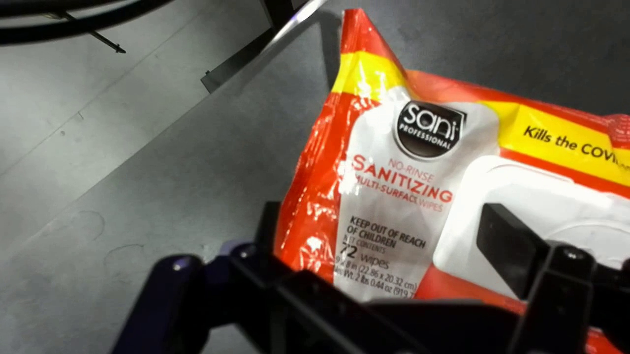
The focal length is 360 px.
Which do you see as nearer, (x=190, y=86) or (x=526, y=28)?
(x=526, y=28)

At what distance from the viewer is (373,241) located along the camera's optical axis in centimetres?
18.1

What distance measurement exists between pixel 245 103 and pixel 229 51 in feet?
3.08

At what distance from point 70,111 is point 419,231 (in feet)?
4.14

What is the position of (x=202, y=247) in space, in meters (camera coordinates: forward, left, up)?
(0.235, 0.074, -0.045)

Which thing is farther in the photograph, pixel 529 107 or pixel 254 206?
pixel 254 206

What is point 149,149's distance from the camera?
24.2 centimetres

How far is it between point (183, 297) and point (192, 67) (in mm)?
1121

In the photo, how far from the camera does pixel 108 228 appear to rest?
0.24 meters

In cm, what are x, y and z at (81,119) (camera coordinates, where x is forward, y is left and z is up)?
(111.5, 72.3, 17.9)

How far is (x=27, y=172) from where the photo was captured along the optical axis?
1.12 m

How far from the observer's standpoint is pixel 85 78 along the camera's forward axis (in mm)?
1119

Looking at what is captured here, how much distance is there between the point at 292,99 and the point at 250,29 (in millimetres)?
956

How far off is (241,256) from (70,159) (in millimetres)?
1243

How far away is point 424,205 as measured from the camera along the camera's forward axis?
181 mm

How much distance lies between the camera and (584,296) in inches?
3.53

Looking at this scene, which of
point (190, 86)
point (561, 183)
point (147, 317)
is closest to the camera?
point (147, 317)

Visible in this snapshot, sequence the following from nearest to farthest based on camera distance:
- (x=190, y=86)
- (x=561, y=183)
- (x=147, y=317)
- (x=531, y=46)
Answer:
(x=147, y=317) < (x=561, y=183) < (x=531, y=46) < (x=190, y=86)

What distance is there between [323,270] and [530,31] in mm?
194

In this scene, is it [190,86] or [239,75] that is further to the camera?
[190,86]

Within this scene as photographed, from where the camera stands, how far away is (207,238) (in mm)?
235

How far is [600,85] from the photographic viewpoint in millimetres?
220

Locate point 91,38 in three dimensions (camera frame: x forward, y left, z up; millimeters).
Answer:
(1123, 697, 435)
